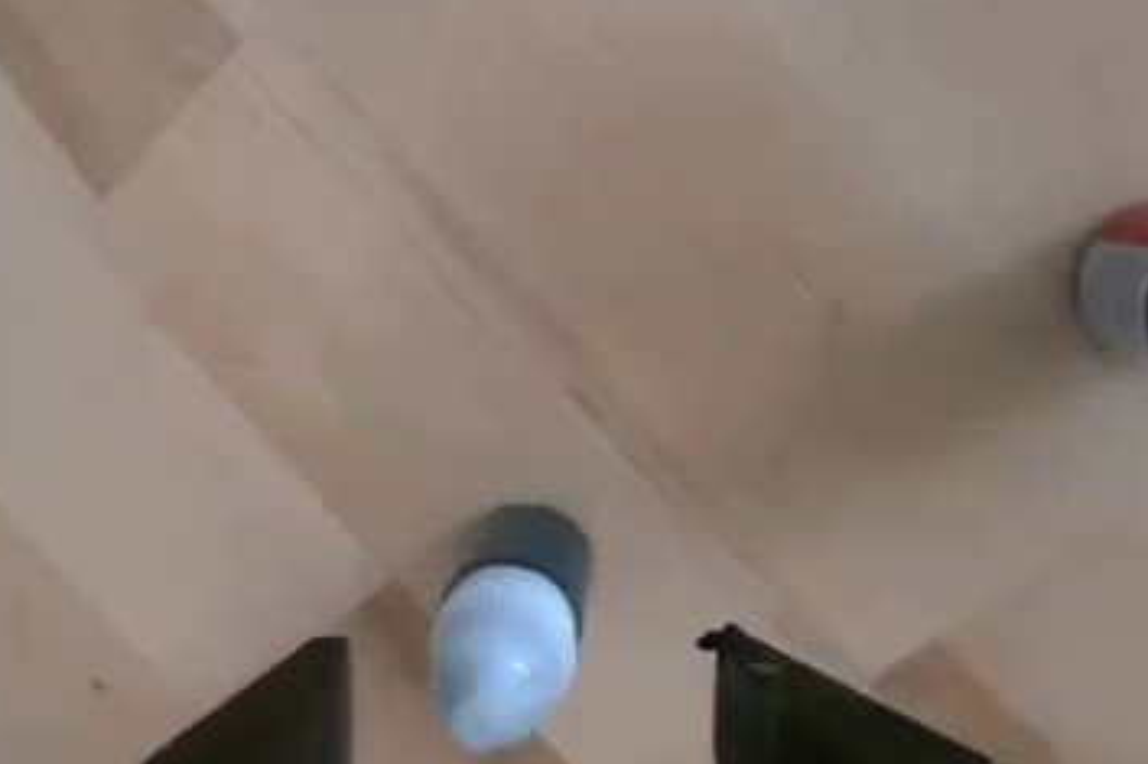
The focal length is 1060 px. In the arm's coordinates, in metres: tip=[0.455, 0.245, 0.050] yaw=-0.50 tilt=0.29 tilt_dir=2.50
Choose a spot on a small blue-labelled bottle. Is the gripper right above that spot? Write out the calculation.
Small blue-labelled bottle: at (508, 622)
Where the gripper would land: (583, 590)
Error right in the picture ≈ -0.008 m
Error up in the picture ≈ -0.002 m
Picture right, in the arm's axes = (cos(yaw), sin(yaw)) = (cos(-0.50), sin(-0.50)) = (0.878, -0.479)
Picture up, in the arm's axes = (-sin(yaw), cos(yaw)) = (0.479, 0.878)
Move = error right × picture right + error up × picture up = -0.008 × (0.878, -0.479) + (-0.002) × (0.479, 0.878) = (-0.008, 0.002) m
Target = tip + move = (0.455, 0.245) + (-0.008, 0.002) = (0.447, 0.247) m
Length of the move = √((-0.008)² + 0.002²) = 0.008 m
Lined up (within 0.02 m)? 0.008 < 0.02, so yes
